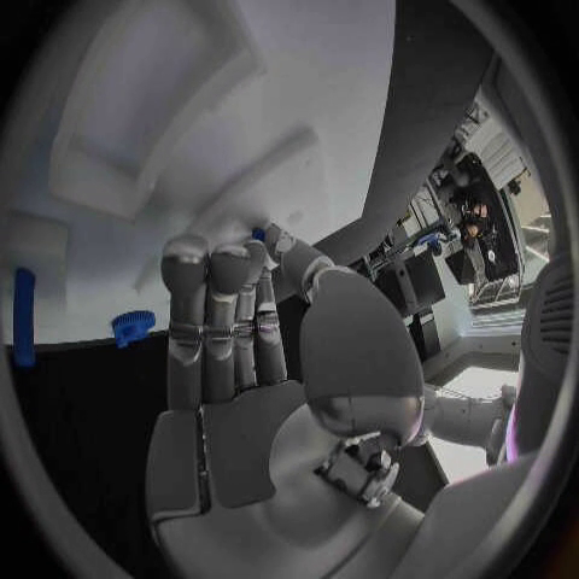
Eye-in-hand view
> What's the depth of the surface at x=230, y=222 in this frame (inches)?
4 in, roughly.
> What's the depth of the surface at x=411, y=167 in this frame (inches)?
6 in, roughly.
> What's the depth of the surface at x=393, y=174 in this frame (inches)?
6 in, roughly.
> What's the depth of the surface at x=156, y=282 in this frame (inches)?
5 in, roughly.
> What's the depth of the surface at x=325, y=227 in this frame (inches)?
8 in, roughly.
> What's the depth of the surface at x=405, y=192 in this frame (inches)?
8 in, roughly.
